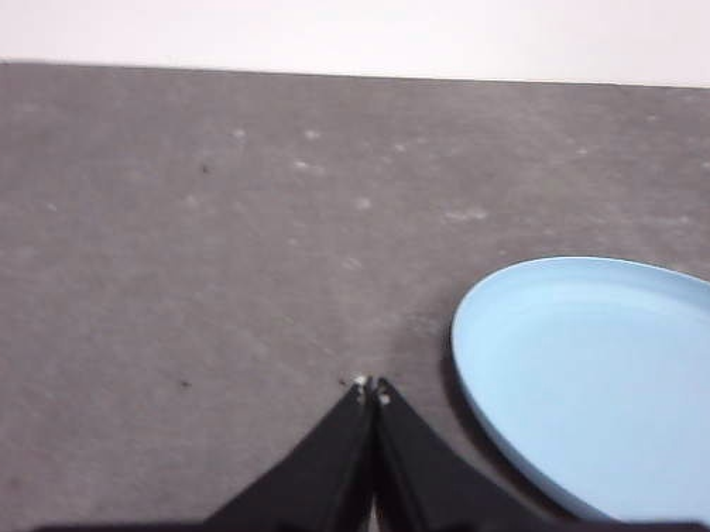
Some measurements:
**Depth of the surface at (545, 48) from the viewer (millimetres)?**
789 mm, roughly.

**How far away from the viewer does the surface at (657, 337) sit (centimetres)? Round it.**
It's 36 cm away.

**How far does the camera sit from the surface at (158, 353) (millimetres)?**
Around 319 mm.

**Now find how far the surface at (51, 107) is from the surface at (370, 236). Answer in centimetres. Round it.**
I'd say 34 cm.

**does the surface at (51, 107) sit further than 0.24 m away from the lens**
Yep.

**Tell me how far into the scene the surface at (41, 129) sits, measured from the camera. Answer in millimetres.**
It's about 537 mm away.

